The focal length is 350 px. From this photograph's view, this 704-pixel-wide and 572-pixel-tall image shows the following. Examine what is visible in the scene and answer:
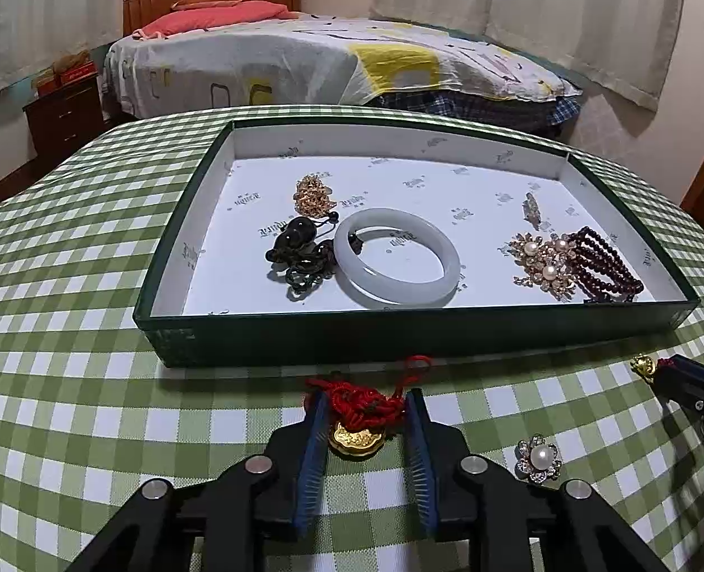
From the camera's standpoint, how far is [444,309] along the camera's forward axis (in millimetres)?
123

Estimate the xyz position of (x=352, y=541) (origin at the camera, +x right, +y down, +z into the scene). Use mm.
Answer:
(-1, 86, 94)

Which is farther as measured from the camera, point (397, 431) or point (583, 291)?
point (583, 291)

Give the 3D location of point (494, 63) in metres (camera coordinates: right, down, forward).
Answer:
(0.448, -0.739, 0.894)

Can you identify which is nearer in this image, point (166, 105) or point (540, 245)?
point (540, 245)

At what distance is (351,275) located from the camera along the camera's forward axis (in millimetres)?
164

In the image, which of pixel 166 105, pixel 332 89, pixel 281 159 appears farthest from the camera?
pixel 166 105

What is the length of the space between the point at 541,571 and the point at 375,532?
70mm

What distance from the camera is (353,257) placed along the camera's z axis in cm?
16.7

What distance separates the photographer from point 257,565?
46 mm

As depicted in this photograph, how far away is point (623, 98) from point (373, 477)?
1.85 m

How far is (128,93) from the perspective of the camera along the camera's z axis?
122.2 cm

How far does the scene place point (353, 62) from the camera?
44.2 centimetres

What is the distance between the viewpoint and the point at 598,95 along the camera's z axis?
3.811 ft

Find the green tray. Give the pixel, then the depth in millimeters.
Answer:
(425, 334), 133 millimeters

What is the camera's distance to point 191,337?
0.12 m

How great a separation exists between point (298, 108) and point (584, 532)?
1.680ft

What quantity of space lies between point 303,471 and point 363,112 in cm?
47.0

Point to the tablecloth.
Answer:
(59, 345)
